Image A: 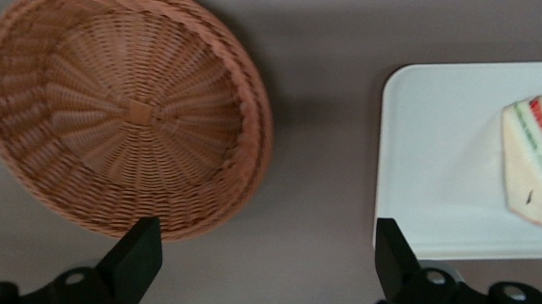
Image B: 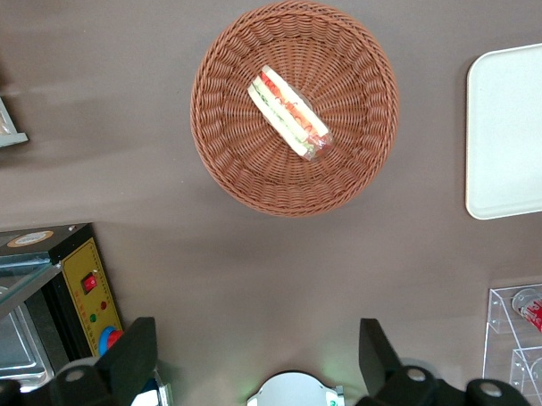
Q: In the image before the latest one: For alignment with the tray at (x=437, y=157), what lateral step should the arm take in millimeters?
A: Right by 180mm.
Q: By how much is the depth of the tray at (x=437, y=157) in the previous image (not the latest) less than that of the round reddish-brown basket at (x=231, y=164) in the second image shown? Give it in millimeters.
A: 102mm.
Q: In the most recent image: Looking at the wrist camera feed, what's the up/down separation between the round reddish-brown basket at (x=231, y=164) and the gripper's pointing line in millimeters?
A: Up by 63mm.
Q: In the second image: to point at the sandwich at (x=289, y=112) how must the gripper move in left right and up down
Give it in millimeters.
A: Right by 17mm, up by 131mm.
